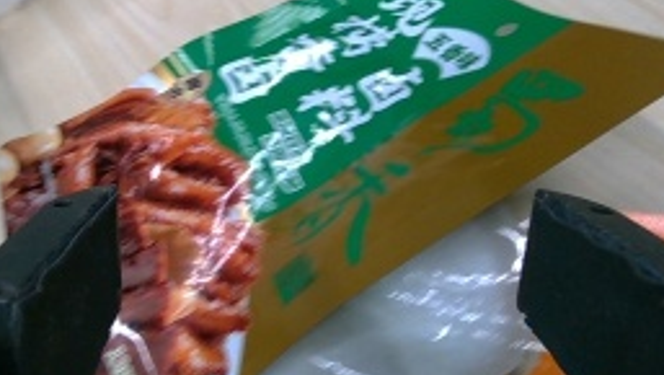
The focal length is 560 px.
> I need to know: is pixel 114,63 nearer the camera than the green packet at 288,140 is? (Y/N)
N.
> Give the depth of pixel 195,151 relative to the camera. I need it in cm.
22.0
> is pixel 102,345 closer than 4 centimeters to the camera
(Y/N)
N.
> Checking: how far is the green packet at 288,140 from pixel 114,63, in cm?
11.1
